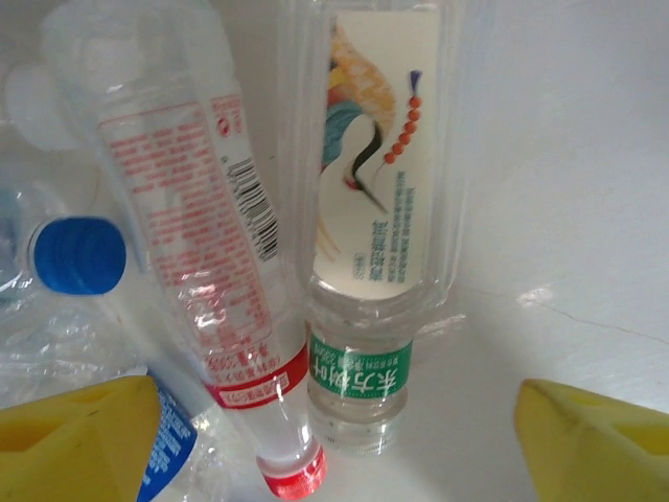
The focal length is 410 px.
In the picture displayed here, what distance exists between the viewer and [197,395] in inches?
8.33

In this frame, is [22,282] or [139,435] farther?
[22,282]

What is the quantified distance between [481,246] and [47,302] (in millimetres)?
188

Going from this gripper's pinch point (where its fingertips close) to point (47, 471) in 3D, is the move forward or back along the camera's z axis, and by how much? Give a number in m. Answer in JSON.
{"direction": "back", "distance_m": 0.034}

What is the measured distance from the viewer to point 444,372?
0.619 feet

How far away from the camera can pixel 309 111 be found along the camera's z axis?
112 millimetres

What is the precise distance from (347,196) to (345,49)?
0.037 m

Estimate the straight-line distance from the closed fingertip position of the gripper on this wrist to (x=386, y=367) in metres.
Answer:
0.050

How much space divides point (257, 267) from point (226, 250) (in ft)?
0.041

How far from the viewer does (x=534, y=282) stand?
6.77 inches

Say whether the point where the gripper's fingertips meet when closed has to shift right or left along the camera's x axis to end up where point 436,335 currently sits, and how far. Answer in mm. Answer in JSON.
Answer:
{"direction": "right", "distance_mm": 45}

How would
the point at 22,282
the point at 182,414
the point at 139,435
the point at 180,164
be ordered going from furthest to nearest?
the point at 182,414
the point at 22,282
the point at 180,164
the point at 139,435

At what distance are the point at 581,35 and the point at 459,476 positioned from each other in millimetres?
200

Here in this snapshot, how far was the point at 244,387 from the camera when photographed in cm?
15.1

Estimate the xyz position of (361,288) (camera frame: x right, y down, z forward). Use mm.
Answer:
(8, 11, 122)

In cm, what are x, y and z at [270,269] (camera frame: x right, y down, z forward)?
(-2.2, 0.6, 14.4)

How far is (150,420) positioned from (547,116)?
164mm

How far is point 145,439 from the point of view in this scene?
90 millimetres

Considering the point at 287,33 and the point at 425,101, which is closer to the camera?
the point at 425,101

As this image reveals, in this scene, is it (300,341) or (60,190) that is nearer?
(300,341)

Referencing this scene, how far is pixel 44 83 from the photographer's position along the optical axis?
136 mm

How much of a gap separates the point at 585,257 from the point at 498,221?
0.039 m

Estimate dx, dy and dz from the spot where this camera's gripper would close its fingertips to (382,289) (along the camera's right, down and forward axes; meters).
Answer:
(0.013, -0.022, 0.028)

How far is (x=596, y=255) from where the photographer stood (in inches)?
6.51

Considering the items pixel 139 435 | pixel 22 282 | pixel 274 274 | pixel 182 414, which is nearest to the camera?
pixel 139 435

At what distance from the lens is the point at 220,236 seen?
132mm

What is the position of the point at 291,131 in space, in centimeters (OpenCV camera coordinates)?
(-1.7, -4.9, 16.9)
